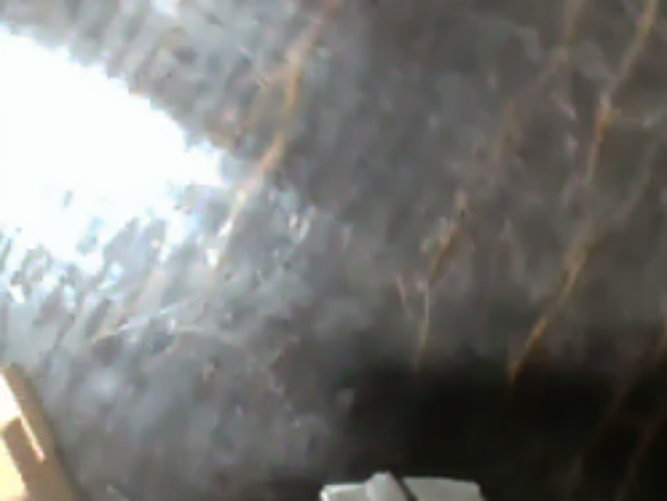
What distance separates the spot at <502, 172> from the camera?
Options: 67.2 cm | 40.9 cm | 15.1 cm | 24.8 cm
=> 40.9 cm
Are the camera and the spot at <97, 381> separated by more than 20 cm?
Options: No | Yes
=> Yes
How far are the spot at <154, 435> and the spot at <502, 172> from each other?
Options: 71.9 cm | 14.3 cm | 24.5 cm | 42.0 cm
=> 14.3 cm
